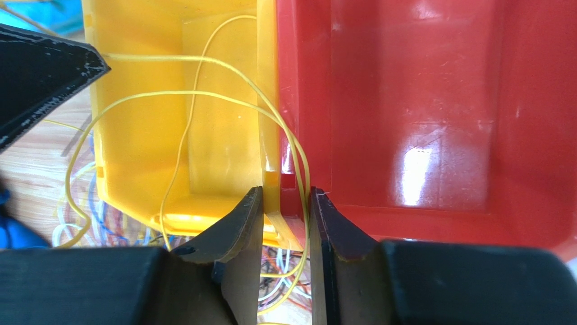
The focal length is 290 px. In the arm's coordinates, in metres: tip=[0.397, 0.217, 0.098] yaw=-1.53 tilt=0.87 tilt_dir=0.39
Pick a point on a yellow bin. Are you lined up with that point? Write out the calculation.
Yellow bin: pixel (153, 27)
Spot straight below the gripper: (283, 194)
Gap right in the picture: about -0.113 m
Gap up in the picture: about 0.110 m
Picture right, in the arm's axes = (cos(yaw), sin(yaw)) = (cos(-1.53), sin(-1.53)) = (0.041, -0.999)
Picture up, in the arm's axes = (-sin(yaw), cos(yaw)) = (0.999, 0.041)
Move = gap right * picture right + gap up * picture up = -0.113 * (0.041, -0.999) + 0.110 * (0.999, 0.041) = (0.105, 0.117) m
Goal = tip + move = (0.397, 0.217) + (0.105, 0.117) = (0.502, 0.334) m
Distance to move = sqrt(0.105^2 + 0.117^2) = 0.157 m
Lined up (within 0.02 m)? 0.157 >= 0.02, so no
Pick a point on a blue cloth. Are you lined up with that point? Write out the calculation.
Blue cloth: pixel (19, 238)
Spot straight below the gripper: (283, 194)
Gap right in the picture: about -0.422 m
Gap up in the picture: about -0.101 m
Picture right, in the arm's axes = (cos(yaw), sin(yaw)) = (cos(-1.53), sin(-1.53)) = (0.041, -0.999)
Picture up, in the arm's axes = (-sin(yaw), cos(yaw)) = (0.999, 0.041)
Move = gap right * picture right + gap up * picture up = -0.422 * (0.041, -0.999) + (-0.101) * (0.999, 0.041) = (-0.118, 0.417) m
Goal = tip + move = (0.397, 0.217) + (-0.118, 0.417) = (0.279, 0.634) m
Distance to move = sqrt((-0.118)^2 + 0.417^2) = 0.433 m
Lined up (within 0.02 m)? 0.433 >= 0.02, so no
